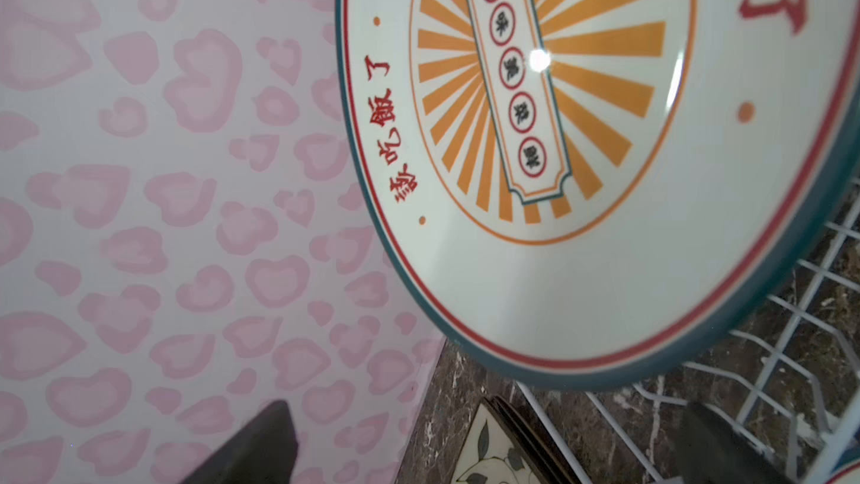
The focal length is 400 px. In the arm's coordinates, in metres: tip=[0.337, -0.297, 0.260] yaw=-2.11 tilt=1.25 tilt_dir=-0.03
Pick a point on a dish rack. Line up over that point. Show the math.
Dish rack: pixel (811, 439)
Going straight down, the gripper lands at: (853, 427)
Error right in the picture ≈ -0.022 m
Error up in the picture ≈ -0.005 m
Picture right, in the arm's axes = (cos(yaw), sin(yaw)) = (cos(-2.11), sin(-2.11)) = (-0.513, -0.858)
Picture up, in the arm's axes = (-sin(yaw), cos(yaw)) = (0.858, -0.513)
Move = error right × picture right + error up × picture up = -0.022 × (-0.513, -0.858) + (-0.005) × (0.858, -0.513) = (0.007, 0.021) m
Goal = tip + move = (0.337, -0.297) + (0.007, 0.021) = (0.344, -0.276) m
Length of the move = √(0.007² + 0.021²) = 0.022 m
Lined up before the move (within 0.02 m)? 0.022 ≥ 0.02, so no
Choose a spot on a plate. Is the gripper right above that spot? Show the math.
Plate: pixel (625, 22)
Going straight down, the gripper lands at: (853, 427)
Error right in the picture ≈ 0.052 m, after correcting for the viewing angle (in raw pixels, the point is left of the landing spot)
Error up in the picture ≈ 0.084 m
Picture right, in the arm's axes = (cos(yaw), sin(yaw)) = (cos(-2.11), sin(-2.11)) = (-0.513, -0.858)
Picture up, in the arm's axes = (-sin(yaw), cos(yaw)) = (0.858, -0.513)
Move = error right × picture right + error up × picture up = 0.052 × (-0.513, -0.858) + 0.084 × (0.858, -0.513) = (0.045, -0.088) m
Goal = tip + move = (0.337, -0.297) + (0.045, -0.088) = (0.382, -0.385) m
Length of the move = √(0.045² + (-0.088)²) = 0.099 m
Lined up (within 0.02 m)? 0.099 ≥ 0.02, so no
